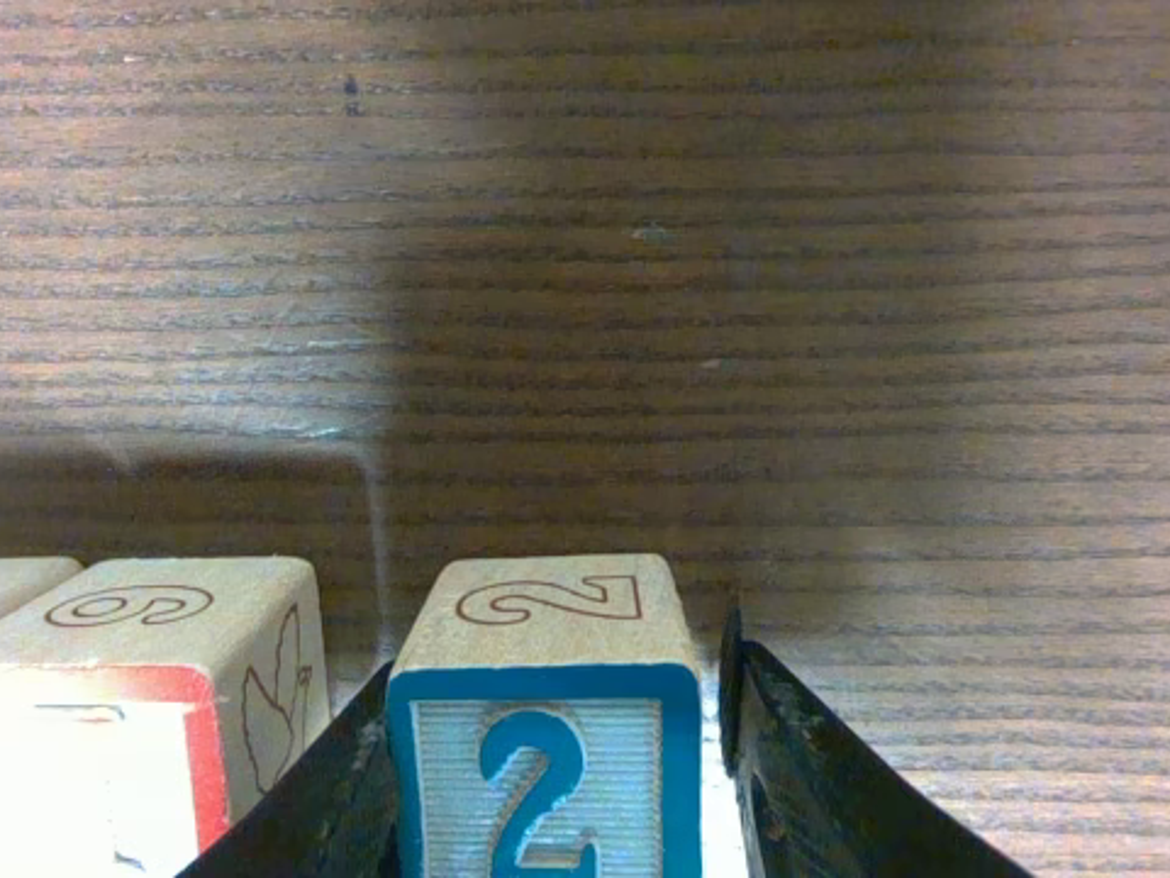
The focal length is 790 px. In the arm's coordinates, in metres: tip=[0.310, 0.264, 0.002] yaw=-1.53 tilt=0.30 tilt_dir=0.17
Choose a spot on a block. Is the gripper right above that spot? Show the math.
Block: at (547, 684)
Where the gripper would land: (556, 725)
Error right in the image ≈ 0.000 m
Error up in the image ≈ 0.014 m
Image right, in the arm's axes = (cos(yaw), sin(yaw)) = (cos(-1.53), sin(-1.53)) = (0.041, -0.999)
Image up, in the arm's axes = (-sin(yaw), cos(yaw)) = (0.999, 0.041)
Move = error right × image right + error up × image up = 0.000 × (0.041, -0.999) + 0.014 × (0.999, 0.041) = (0.014, 0.001) m
Target = tip + move = (0.310, 0.264) + (0.014, 0.001) = (0.324, 0.265) m
Length of the move = √(0.014² + 0.001²) = 0.014 m
Lined up (within 0.02 m)? 0.014 < 0.02, so yes
